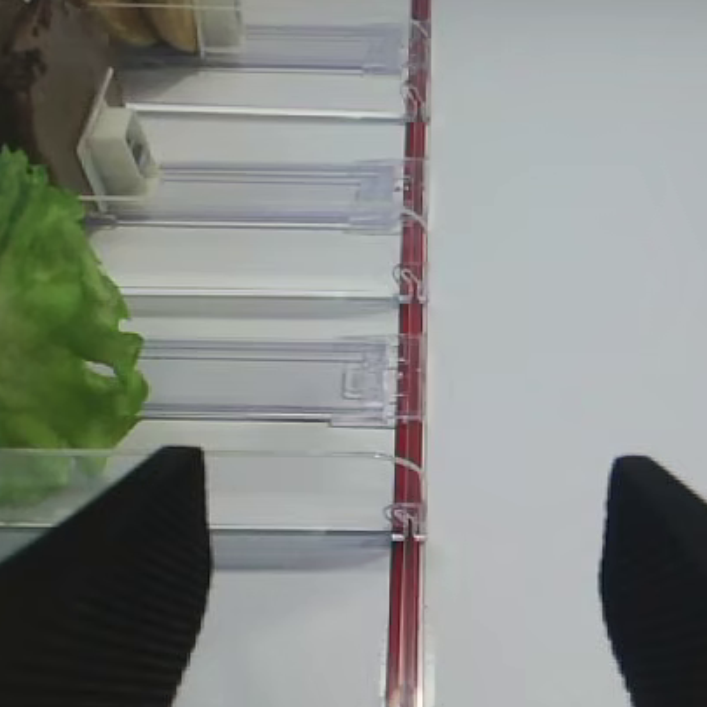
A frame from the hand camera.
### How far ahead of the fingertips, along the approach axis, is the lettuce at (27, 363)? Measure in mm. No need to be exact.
153 mm

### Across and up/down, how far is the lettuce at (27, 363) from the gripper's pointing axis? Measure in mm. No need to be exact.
127 mm left, 49 mm down

